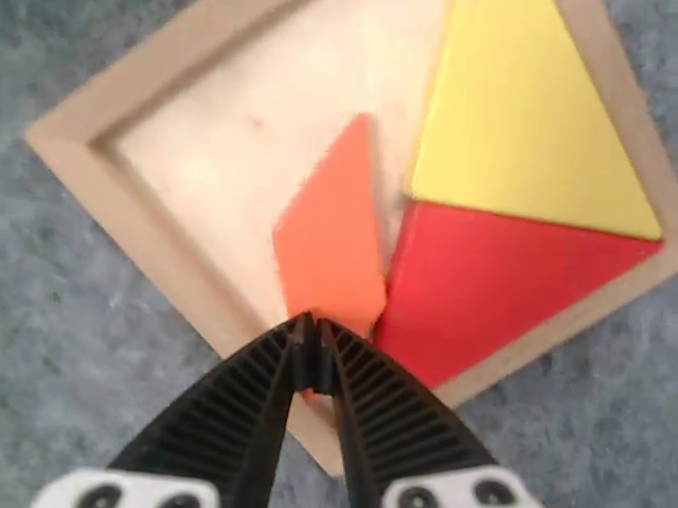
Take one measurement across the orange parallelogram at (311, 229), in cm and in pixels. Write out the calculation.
Real size ≈ 2.6 cm
Opposite edges: (273, 233), (376, 223)
Size in pixels = √((376 − 273)² + (233 − 223)²) = 103 px
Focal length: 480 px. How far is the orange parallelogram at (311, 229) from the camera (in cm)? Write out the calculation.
Depth = focal length × real size ÷ size in pixels = 480 × 2.6 ÷ 103 = 12.1 cm
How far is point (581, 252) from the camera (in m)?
0.12
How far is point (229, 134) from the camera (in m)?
0.11
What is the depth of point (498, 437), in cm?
14.6
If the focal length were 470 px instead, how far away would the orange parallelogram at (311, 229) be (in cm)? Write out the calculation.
Depth = focal length × real size ÷ size in pixels = 470 × 2.6 ÷ 103 = 11.9 cm
